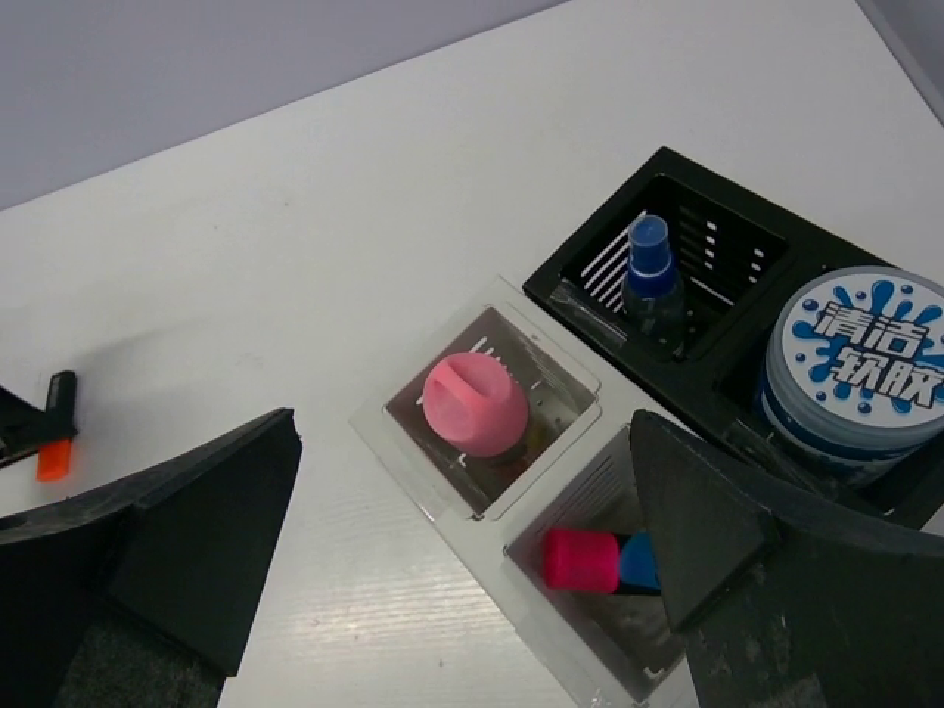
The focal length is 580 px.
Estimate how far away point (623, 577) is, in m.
0.260
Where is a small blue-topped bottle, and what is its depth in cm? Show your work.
Pixel: (654, 288)
Opposite edges: (624, 283), (682, 283)
Span in the image = 682 - 624 = 58 px
Real span ≈ 2.8 cm
Distance = focal length · real span / span in the image = 580 · 2.8 / 58 = 28.0 cm
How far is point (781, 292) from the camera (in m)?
0.247
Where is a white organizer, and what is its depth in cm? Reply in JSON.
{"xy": [587, 487], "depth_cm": 26.0}
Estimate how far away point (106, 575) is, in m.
0.075
